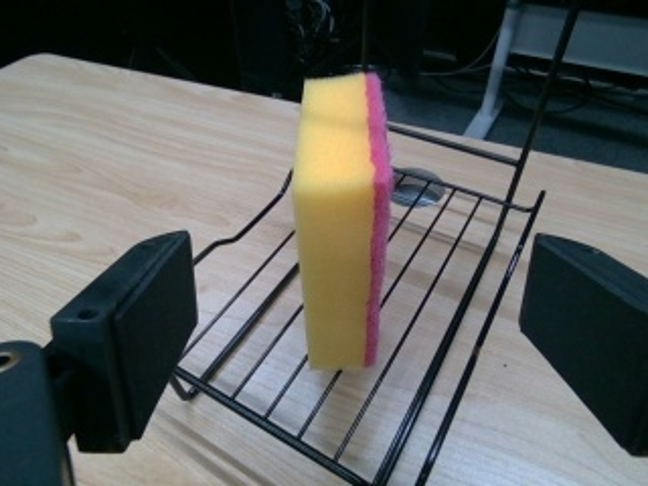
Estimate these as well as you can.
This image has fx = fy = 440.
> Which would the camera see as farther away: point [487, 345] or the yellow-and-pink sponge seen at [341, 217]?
point [487, 345]
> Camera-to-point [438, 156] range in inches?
14.8
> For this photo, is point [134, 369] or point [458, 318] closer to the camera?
point [134, 369]
